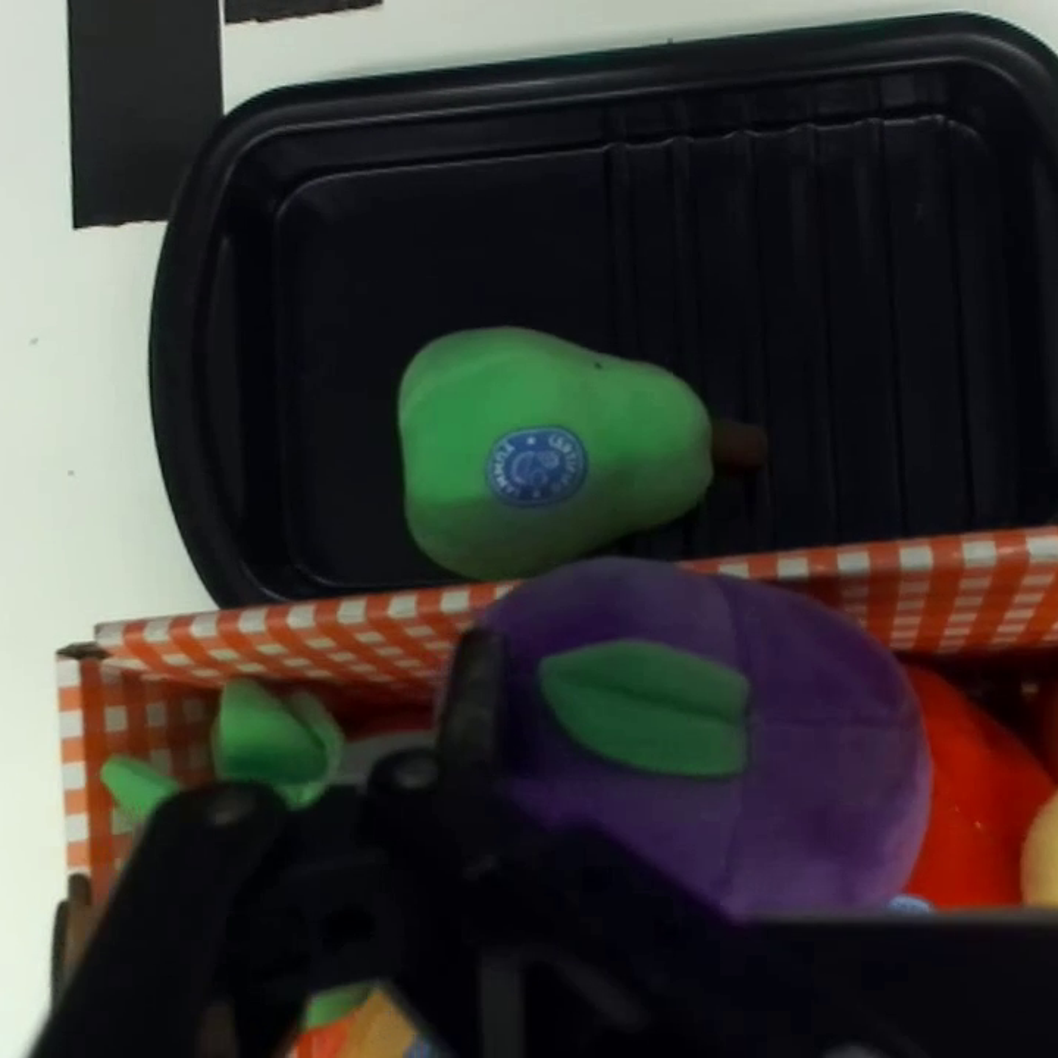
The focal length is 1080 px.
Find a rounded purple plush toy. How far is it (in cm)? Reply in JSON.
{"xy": [778, 820], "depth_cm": 15.5}
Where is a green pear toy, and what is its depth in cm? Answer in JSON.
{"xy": [556, 431], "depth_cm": 24.5}
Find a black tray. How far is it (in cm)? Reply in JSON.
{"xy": [804, 215], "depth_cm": 29.9}
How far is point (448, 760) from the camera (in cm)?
12.1
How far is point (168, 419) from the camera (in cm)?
29.1
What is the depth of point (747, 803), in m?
0.154
